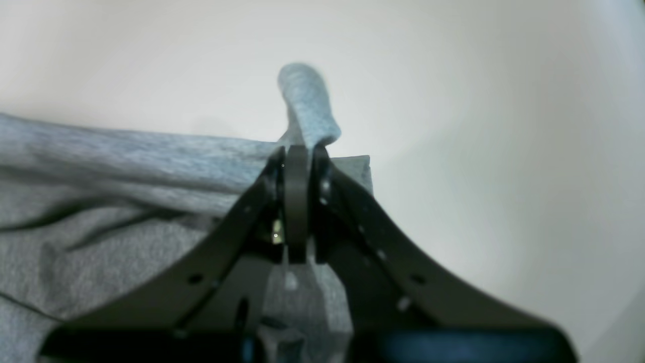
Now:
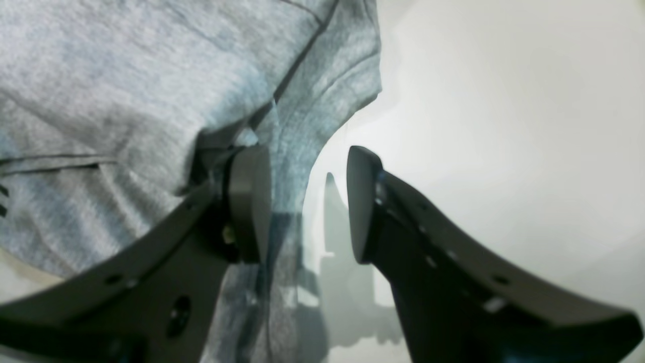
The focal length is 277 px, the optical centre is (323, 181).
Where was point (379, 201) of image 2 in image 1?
on the gripper
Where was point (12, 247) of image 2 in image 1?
out of view
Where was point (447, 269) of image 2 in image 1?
on the gripper
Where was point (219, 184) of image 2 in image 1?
on the gripper
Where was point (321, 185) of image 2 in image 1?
out of view
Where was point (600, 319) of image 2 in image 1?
on the gripper
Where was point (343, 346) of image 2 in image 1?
out of view
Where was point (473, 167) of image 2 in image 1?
out of view
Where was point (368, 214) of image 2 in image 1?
on the gripper
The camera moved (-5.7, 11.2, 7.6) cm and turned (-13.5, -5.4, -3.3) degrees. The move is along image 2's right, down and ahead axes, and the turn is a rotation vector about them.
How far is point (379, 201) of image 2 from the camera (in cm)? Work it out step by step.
Match in image 1: it moves with the camera, so can't triangulate
Depth: about 8.4 cm
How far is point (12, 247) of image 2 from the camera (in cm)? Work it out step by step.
Match in image 1: out of view, so can't triangulate
Depth: about 15.7 cm
